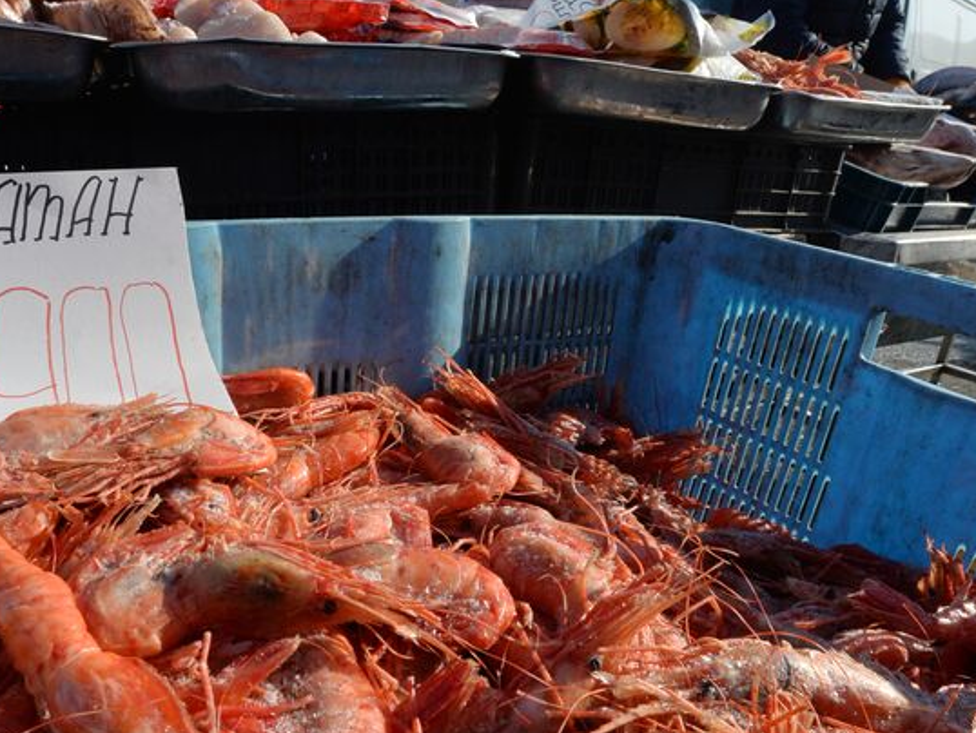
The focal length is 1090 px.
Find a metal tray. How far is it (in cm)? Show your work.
Location: (307, 75)
Endpoints: (104, 71), (499, 78)
Apparent size = sqrt((499 - 104)^2 + (78 - 71)^2) = 395 px
Physical size: about 38.3 cm
Distance from the camera = focal length * physical size / apparent size = 1090 * 38.3 / 395 = 105.7 cm
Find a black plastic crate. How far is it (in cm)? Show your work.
Location: (311, 158)
Endpoints: (97, 144), (496, 169)
Apparent size = sqrt((496 - 97)^2 + (169 - 144)^2) = 400 px
Physical size: about 43.9 cm
Distance from the camera = focal length * physical size / apparent size = 1090 * 43.9 / 400 = 119.6 cm
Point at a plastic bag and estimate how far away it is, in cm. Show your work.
Location: (668, 31)
Endpoints: (572, 20), (753, 44)
Apparent size = sqrt((753 - 572)^2 + (44 - 20)^2) = 183 px
Physical size: about 21.0 cm
Distance from the camera = focal length * physical size / apparent size = 1090 * 21.0 / 183 = 125.1 cm
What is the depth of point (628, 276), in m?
1.279
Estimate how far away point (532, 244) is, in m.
1.203
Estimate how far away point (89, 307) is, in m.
1.038
